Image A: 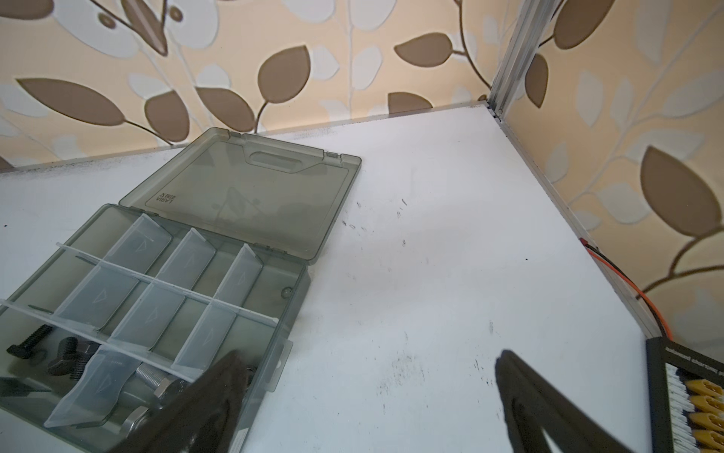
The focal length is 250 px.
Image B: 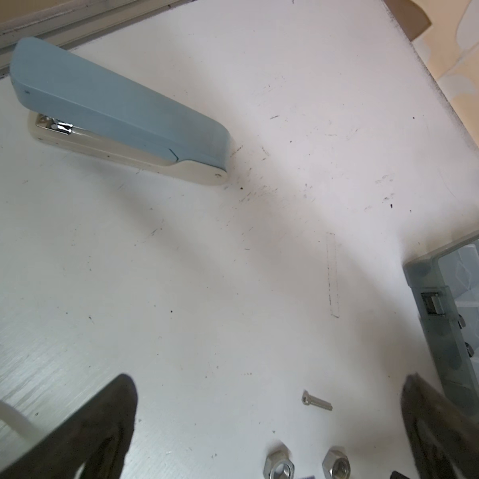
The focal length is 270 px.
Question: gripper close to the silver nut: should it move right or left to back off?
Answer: left

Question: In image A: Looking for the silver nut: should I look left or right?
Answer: left

